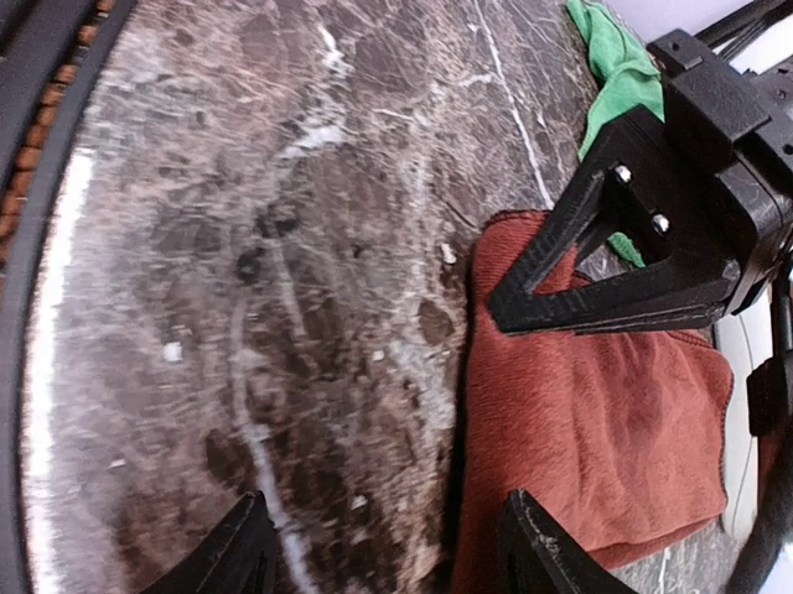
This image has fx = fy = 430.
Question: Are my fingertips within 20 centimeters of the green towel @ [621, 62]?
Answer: no

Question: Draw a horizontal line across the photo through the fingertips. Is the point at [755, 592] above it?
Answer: no

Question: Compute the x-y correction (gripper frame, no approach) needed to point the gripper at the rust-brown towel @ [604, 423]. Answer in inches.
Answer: right: 3.8 inches; down: 1.3 inches

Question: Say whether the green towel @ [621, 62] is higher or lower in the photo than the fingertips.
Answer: higher

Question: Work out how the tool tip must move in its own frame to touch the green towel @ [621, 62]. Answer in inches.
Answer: right: 8.0 inches; up: 5.8 inches; forward: 11.3 inches

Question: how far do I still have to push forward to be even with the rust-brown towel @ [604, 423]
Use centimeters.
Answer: roughly 6.3 centimeters

